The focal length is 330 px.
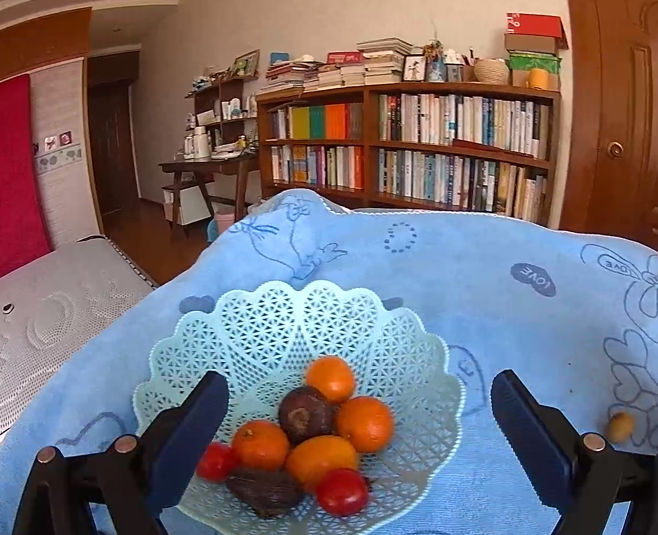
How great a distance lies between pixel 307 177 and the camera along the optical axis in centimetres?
182.2

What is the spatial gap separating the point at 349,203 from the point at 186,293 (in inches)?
56.04

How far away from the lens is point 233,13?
2.040 metres

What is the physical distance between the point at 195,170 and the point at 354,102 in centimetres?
125.9

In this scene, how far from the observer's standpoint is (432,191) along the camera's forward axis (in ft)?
4.421

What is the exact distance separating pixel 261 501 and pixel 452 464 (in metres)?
0.128

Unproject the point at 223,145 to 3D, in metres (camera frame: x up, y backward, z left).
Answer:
(0.841, -2.076, 0.735)

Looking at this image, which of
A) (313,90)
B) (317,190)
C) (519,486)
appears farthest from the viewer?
(317,190)

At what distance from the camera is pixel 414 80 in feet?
3.861

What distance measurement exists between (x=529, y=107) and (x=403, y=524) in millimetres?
1287

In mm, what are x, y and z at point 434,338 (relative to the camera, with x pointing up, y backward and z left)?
(-51, -226, -76)

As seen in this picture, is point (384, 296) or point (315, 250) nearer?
point (384, 296)

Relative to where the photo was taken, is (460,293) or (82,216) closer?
(460,293)

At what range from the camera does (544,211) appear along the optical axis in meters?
1.010

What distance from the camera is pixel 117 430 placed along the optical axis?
0.160 metres

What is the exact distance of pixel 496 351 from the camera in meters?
0.271

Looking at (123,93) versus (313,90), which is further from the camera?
(123,93)

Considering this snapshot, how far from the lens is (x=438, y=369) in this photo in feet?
0.692

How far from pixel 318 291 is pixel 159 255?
2616 millimetres

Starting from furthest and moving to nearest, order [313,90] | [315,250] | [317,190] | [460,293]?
[317,190]
[313,90]
[315,250]
[460,293]

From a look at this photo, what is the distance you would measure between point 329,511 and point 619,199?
4.790 feet

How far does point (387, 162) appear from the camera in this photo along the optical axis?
1447mm

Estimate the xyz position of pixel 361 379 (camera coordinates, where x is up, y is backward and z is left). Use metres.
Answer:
(-0.091, -0.255, -0.026)
